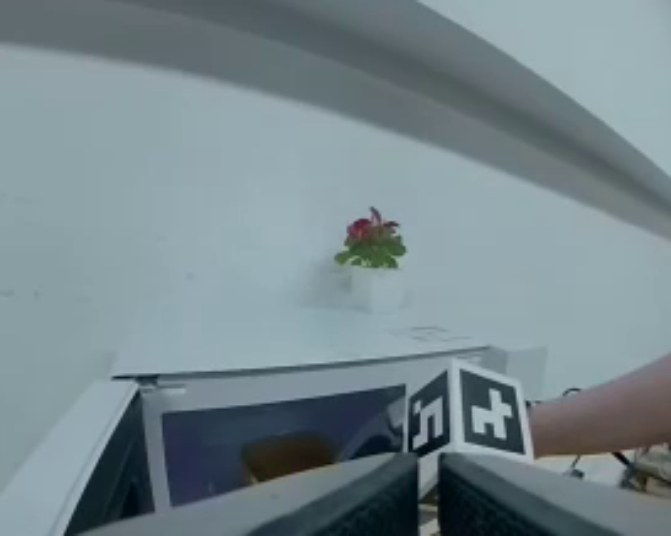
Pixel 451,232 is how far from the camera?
74.6 cm
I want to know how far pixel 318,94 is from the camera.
61.7 cm
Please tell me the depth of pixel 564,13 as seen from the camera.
64.5 cm
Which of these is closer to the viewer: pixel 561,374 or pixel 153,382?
pixel 153,382
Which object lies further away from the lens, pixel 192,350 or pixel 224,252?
pixel 224,252
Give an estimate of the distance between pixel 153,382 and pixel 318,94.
53.4 cm
